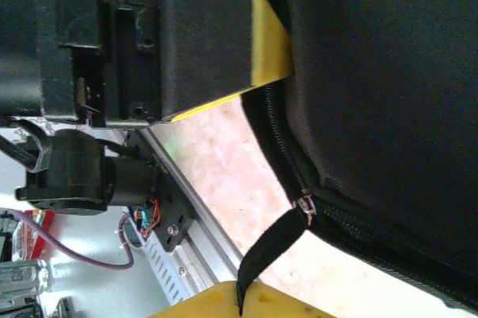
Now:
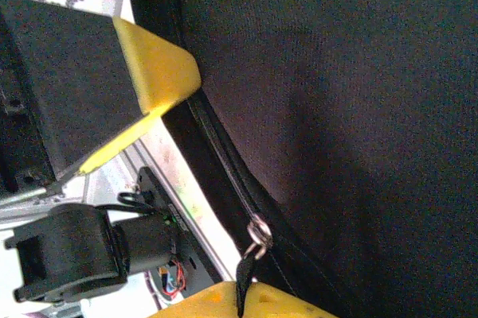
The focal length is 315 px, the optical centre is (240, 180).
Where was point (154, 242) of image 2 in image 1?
[137, 177]
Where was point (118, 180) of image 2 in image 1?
hidden
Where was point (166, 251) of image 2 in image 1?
[146, 189]
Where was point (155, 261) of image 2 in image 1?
[135, 196]
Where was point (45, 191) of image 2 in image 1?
moved
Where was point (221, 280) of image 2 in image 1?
[193, 209]
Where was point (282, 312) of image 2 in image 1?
on the gripper
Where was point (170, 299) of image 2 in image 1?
[141, 244]
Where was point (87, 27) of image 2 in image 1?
moved
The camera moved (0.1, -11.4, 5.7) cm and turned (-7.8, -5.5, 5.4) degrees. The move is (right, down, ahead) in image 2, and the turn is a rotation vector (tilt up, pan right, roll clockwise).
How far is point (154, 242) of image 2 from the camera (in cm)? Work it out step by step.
Same point in image 1: (137, 177)
Lens distortion: small
Without the rotation = (137, 177) rotated by (7.8, 5.5, -5.4) degrees = (167, 143)
Shift in y = 143 − 242 = -99 px
Pixels from centre = 143 − 180 = -37 px
Depth = (focal length × move down − pixels from centre × move ahead) ÷ shift = (315 × (-11.4) − (-37) × 5.7) ÷ (-99) = (-3591 − (-210.9)) ÷ (-99) = -3380.1 ÷ (-99) = 34.1 cm
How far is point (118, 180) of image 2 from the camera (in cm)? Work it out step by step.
Same point in image 1: hidden, so can't triangulate
Depth ≈ 50.8 cm
